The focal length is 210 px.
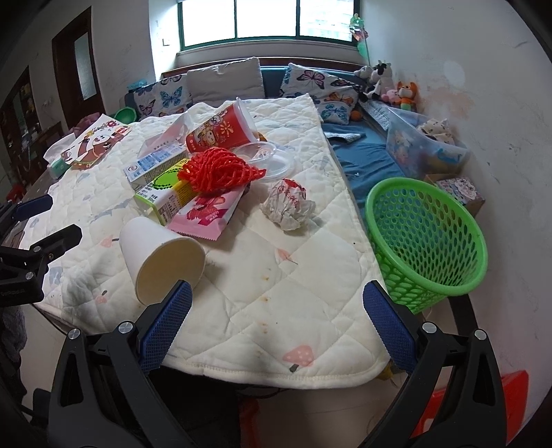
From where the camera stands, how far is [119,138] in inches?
19.83

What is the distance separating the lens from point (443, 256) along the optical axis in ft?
1.233

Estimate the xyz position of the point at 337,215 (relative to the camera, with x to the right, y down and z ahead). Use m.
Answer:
(0.075, -0.009, 0.261)

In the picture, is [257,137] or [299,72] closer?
[257,137]

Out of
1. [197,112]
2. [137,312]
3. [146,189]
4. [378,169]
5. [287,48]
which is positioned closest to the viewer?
[137,312]

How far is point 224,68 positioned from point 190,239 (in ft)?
5.433

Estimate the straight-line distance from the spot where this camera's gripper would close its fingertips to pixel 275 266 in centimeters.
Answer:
8.4

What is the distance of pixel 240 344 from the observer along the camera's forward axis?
157mm

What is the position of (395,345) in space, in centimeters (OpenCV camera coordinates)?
(4.9, 5.1, 6.7)

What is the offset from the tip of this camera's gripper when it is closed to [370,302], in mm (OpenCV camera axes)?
(47, 5, -32)

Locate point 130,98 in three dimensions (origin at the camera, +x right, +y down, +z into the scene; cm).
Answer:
(-134.8, -113.6, 134.6)

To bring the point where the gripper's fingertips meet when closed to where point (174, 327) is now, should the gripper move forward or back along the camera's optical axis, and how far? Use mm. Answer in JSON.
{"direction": "back", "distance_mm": 47}

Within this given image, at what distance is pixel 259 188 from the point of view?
0.299m

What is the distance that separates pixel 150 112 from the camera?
54.32 inches

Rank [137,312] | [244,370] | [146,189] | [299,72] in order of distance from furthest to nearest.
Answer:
[299,72], [146,189], [137,312], [244,370]

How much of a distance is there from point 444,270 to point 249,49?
2398 millimetres

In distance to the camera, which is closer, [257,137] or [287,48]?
[257,137]

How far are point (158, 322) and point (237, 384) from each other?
0.389ft

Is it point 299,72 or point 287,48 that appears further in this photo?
point 287,48

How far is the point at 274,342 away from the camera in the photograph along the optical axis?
159 millimetres

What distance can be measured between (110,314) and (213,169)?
0.664ft

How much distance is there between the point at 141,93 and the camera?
1.305 metres

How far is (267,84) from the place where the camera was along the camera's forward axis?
1410 mm

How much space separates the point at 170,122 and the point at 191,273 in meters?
0.562

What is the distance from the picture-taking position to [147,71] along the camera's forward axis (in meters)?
1.326

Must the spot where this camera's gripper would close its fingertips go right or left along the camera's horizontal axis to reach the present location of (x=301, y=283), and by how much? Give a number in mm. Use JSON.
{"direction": "right", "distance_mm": 22}

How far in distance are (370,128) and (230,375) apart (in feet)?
5.099
